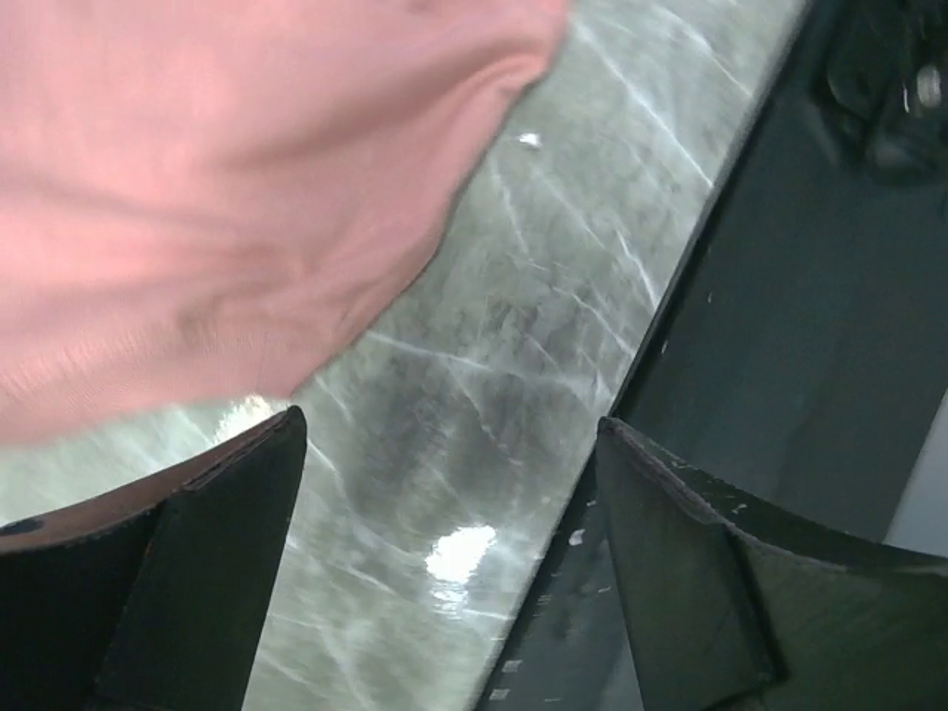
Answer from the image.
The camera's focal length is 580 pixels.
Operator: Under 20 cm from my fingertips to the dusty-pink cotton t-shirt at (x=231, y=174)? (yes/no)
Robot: Yes
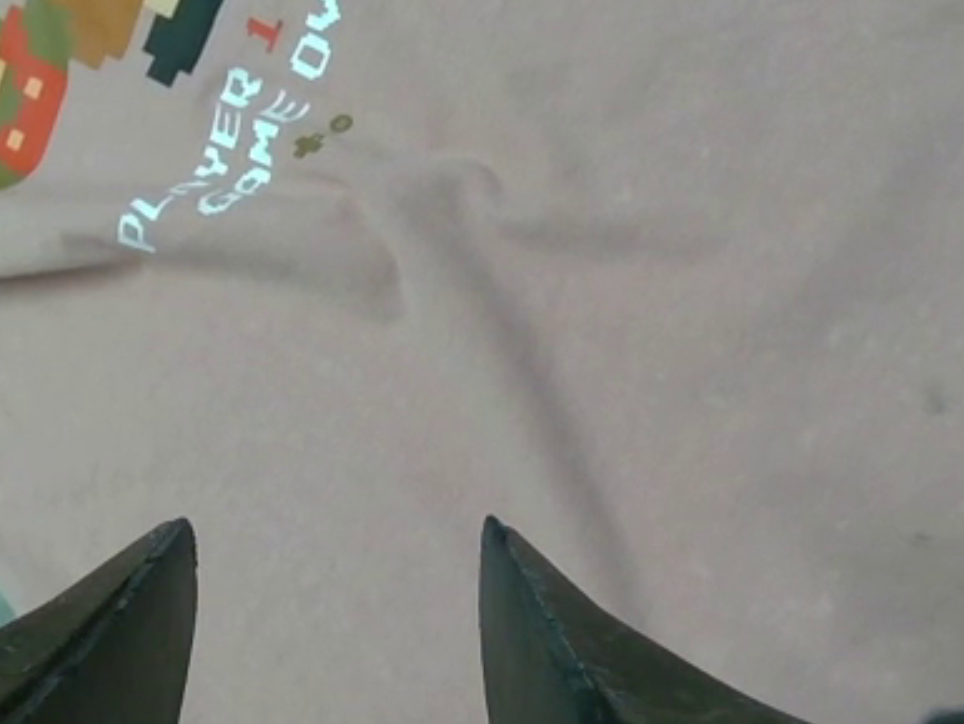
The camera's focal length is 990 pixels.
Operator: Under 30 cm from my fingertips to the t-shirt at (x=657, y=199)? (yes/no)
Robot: Yes
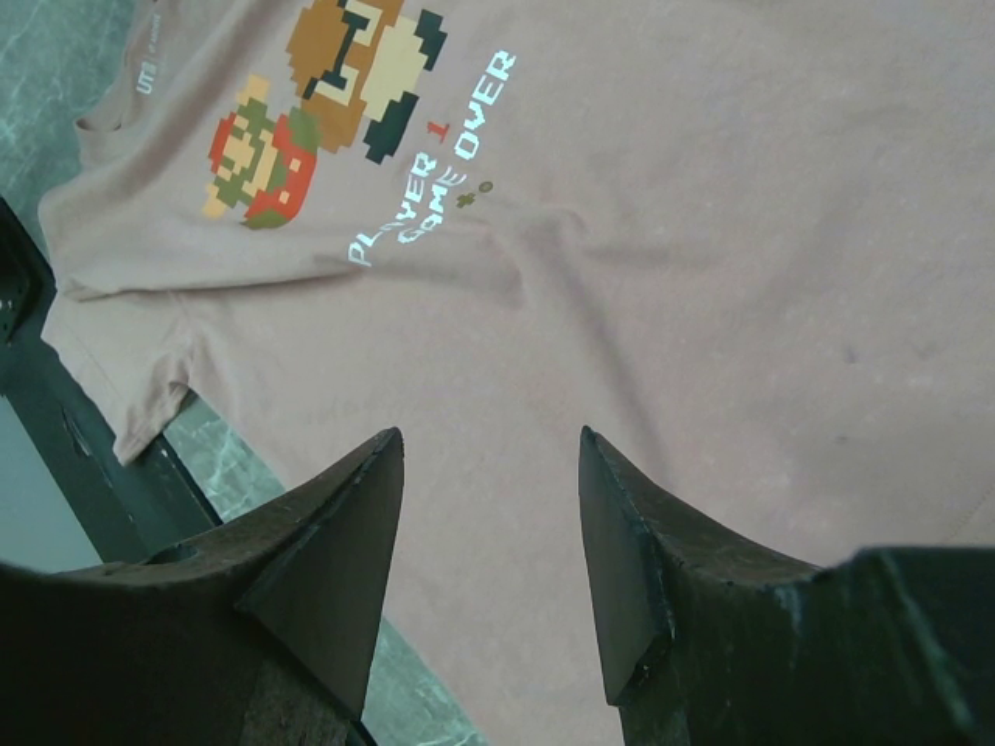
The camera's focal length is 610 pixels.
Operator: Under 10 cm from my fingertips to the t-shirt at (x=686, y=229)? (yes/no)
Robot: No
